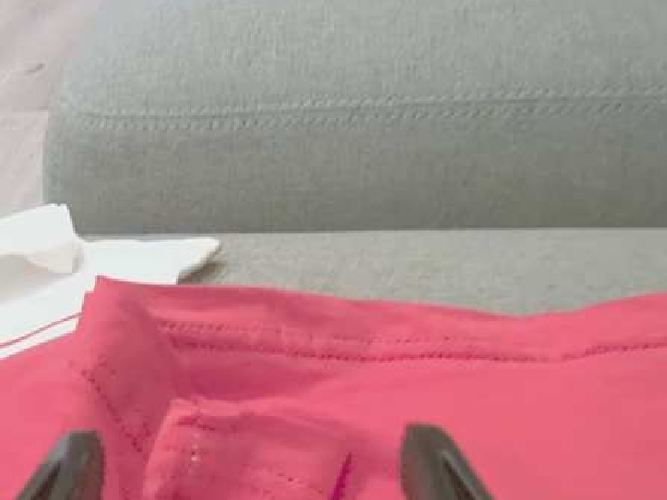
> Find the depth of the garment located at 239,497. A rough figure will do.
14cm
> Find the depth of the spot at pixel 525,458. A rough figure will do.
16cm
> Find the depth of the spot at pixel 661,194. A rough figure will do.
40cm
> Find the depth of the spot at pixel 311,375. A rough figure will do.
18cm
> Find the depth of the spot at pixel 576,493. A rough figure will do.
15cm
> Find the depth of the spot at pixel 91,133. A rough figure will do.
44cm
> What's the distance from my viewpoint to the spot at pixel 390,102? A rough figure will do.
42cm
